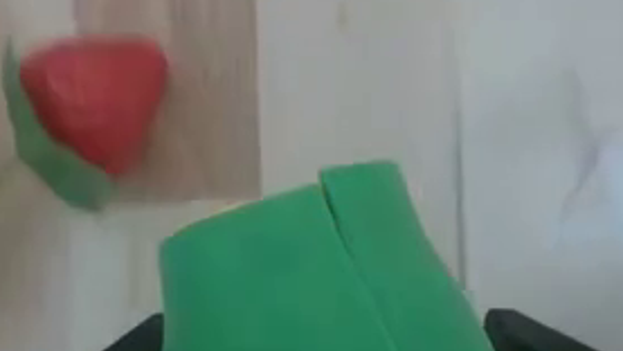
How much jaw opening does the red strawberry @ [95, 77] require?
0.029 m, roughly.
